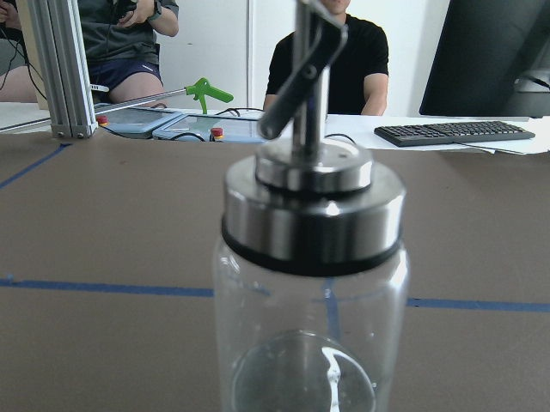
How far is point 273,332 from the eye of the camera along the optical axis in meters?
0.10

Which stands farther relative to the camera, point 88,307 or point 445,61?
point 445,61

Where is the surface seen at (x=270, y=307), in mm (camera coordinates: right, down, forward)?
(-1, 26, 102)

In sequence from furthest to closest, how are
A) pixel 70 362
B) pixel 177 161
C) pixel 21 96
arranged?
pixel 21 96
pixel 177 161
pixel 70 362

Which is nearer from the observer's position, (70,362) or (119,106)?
(70,362)

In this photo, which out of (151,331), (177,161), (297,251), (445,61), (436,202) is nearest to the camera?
(297,251)

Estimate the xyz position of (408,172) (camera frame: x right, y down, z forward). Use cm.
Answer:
(19.5, -4.7, 58.4)

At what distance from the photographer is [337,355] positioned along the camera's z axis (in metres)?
0.11

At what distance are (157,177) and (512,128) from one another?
1.07 metres

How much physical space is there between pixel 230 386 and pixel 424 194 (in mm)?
449

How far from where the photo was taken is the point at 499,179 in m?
0.57

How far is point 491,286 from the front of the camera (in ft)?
1.13

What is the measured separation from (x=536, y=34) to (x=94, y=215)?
2.578ft

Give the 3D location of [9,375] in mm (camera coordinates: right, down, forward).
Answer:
(-164, 106, 243)

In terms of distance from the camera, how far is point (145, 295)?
0.32m

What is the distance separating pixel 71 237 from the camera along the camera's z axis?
391 mm

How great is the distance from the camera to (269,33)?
235.1cm

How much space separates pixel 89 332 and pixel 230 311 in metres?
0.21

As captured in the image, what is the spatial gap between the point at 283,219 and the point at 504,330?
0.28 meters

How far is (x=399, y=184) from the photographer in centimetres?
10.8

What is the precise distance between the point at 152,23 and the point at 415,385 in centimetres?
170.3

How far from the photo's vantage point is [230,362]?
11.9 cm

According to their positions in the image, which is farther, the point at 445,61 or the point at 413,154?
the point at 445,61
